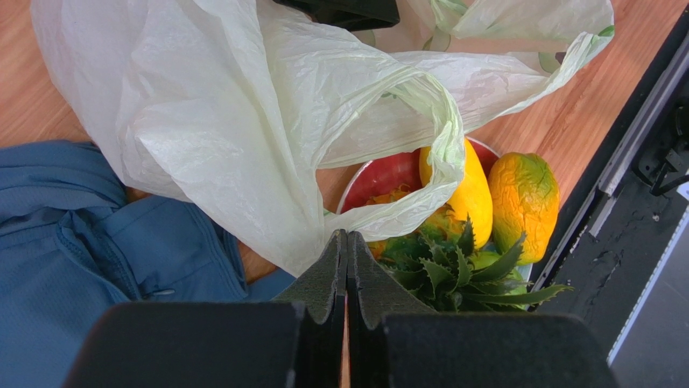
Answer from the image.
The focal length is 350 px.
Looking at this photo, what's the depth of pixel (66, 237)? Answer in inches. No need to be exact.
9 inches
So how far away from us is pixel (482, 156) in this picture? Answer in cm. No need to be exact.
36 centimetres
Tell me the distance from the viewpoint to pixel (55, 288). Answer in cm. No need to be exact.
23 centimetres
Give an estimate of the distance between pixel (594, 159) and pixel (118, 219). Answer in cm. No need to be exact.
51 centimetres
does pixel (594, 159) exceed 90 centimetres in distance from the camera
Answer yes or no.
no
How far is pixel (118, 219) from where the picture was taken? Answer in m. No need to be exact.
0.26 metres
